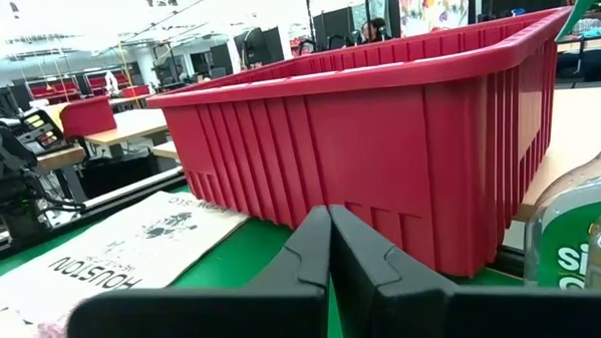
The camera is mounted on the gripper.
| the spot at (439,110) camera depth (centimeters) | 25.5 |
| the spot at (61,175) camera depth (centimeters) | 182.9 |
| the spot at (534,324) camera depth (centimeters) | 3.7 |
| the spot at (574,205) camera depth (centimeters) | 20.3 |
| the spot at (522,19) camera depth (centimeters) | 52.3 |
| the spot at (270,245) camera depth (centimeters) | 45.9 |
| camera depth of the spot at (441,34) (centimeters) | 61.0 |
